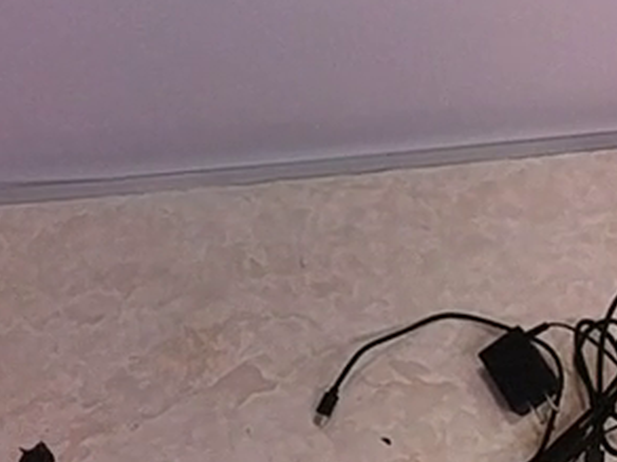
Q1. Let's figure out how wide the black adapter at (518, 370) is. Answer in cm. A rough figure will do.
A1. approx. 4 cm

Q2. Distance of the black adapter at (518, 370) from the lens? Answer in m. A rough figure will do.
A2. approx. 0.47 m

